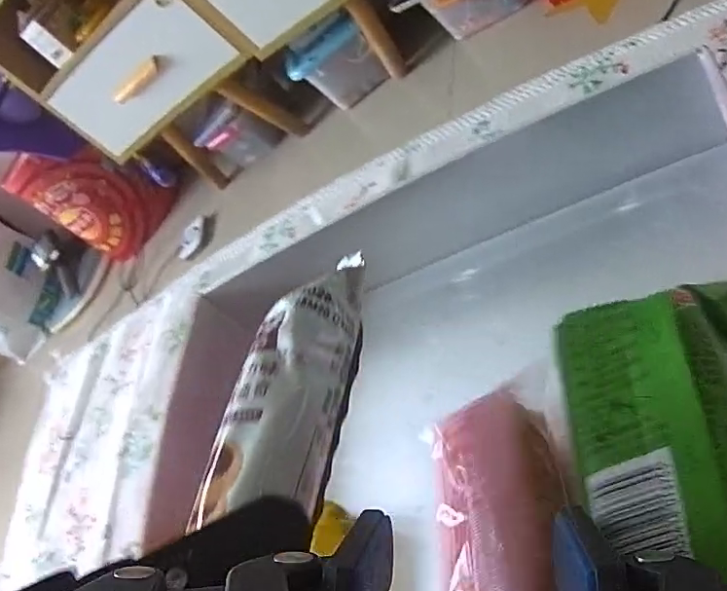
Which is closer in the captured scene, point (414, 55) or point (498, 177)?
point (498, 177)

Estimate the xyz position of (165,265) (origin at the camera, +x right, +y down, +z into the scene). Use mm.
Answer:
(-381, -61, 1361)

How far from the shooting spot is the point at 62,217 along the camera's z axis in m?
1.466

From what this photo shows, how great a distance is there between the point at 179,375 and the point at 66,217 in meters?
1.298

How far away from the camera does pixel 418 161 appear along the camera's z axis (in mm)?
349

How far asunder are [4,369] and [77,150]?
90.8 centimetres

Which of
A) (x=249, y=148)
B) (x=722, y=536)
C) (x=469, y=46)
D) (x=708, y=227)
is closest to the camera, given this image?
(x=722, y=536)

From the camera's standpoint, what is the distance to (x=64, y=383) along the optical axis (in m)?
0.527

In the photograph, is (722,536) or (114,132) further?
(114,132)

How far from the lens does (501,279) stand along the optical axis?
0.268 m

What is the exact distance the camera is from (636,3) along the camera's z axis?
84.2 cm

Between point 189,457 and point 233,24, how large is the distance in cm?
90.1

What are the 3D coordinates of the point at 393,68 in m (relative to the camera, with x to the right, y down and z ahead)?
(0.040, -0.359, 1.113)

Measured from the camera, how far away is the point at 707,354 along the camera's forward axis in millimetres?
155

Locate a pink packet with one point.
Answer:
(489, 536)

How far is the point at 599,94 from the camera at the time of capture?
0.747 feet

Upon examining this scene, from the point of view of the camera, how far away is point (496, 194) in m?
0.269

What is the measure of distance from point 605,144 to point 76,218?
1409 millimetres
